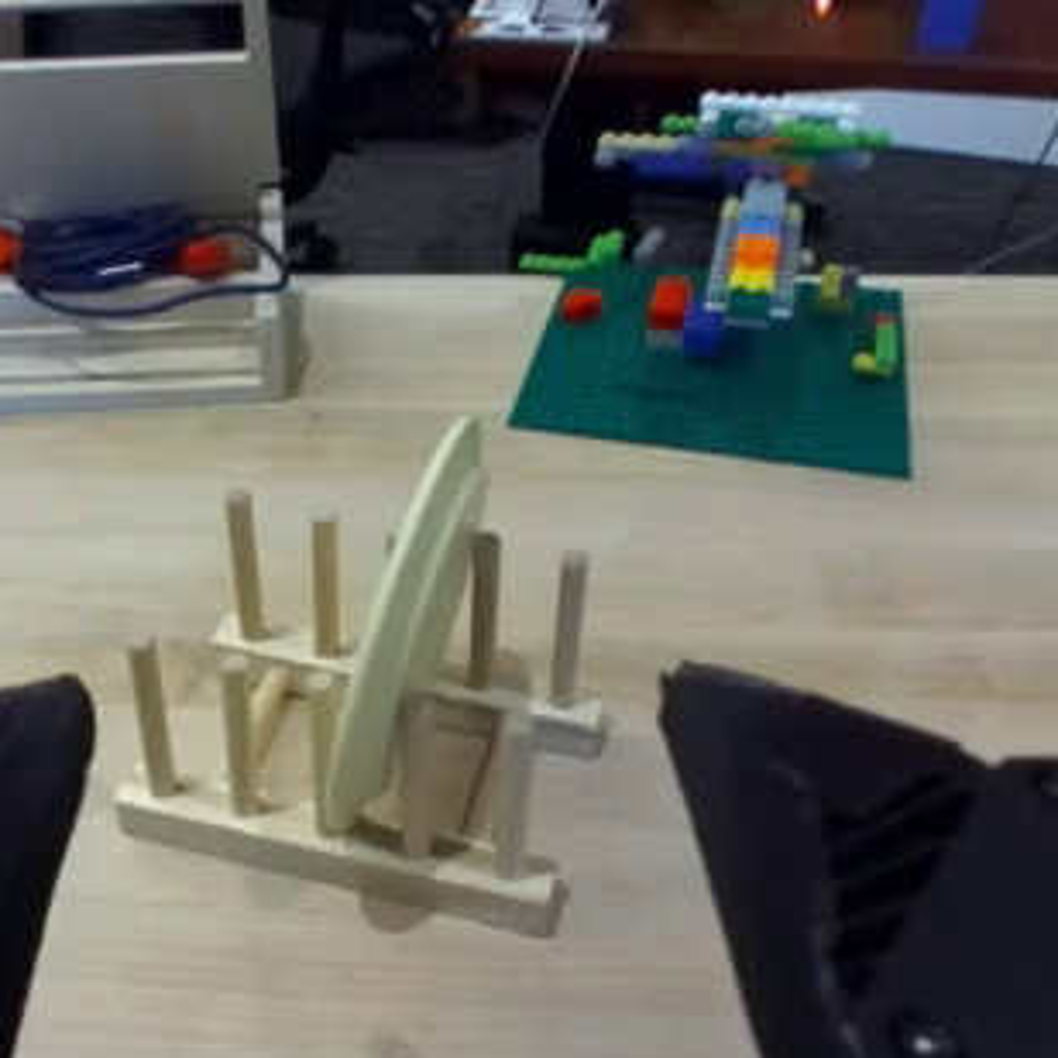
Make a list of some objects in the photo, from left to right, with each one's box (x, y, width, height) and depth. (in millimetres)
1. dark blue cable: [14, 206, 275, 113]; 552 mm
2. lego brick model: [117, 419, 491, 519]; 317 mm
3. yellow plate: [319, 419, 169, 416]; 284 mm
4. green lego baseplate: [508, 268, 402, 209]; 540 mm
5. lego brick model: [508, 93, 402, 384]; 564 mm

